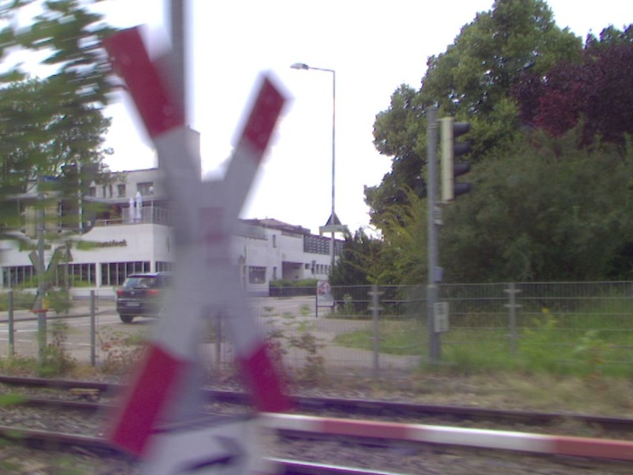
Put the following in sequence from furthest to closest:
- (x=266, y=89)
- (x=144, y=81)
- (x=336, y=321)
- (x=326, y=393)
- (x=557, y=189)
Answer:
1. (x=336, y=321)
2. (x=557, y=189)
3. (x=326, y=393)
4. (x=266, y=89)
5. (x=144, y=81)

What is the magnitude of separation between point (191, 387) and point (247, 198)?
8.31 m

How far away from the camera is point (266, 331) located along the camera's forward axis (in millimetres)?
2316

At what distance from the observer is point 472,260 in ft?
51.8

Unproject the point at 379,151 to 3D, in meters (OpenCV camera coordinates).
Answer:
(3.58, -4.86, 42.98)

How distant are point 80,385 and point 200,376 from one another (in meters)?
1.78

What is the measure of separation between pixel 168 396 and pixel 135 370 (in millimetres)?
1928

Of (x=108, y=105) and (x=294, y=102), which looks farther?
(x=108, y=105)

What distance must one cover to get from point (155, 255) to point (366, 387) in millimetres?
37671

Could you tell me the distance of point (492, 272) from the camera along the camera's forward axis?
16599 mm

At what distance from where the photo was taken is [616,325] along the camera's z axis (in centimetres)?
1305

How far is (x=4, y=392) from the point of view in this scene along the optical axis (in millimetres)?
10238

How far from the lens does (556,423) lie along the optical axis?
24.3 ft

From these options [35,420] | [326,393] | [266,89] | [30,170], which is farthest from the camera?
[326,393]

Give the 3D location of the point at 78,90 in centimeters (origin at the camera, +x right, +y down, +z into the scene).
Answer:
(-92, -55, 270)

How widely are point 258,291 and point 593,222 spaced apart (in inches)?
509

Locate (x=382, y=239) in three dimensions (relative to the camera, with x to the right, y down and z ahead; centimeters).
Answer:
(212, 9, 2401)

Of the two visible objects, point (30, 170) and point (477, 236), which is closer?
point (30, 170)

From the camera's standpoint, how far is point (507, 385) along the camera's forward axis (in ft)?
29.7

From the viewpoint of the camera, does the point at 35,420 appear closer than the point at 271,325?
No

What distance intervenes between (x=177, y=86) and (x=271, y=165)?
1.44ft

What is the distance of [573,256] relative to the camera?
49.6 feet

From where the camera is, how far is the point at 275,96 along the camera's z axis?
7.96ft
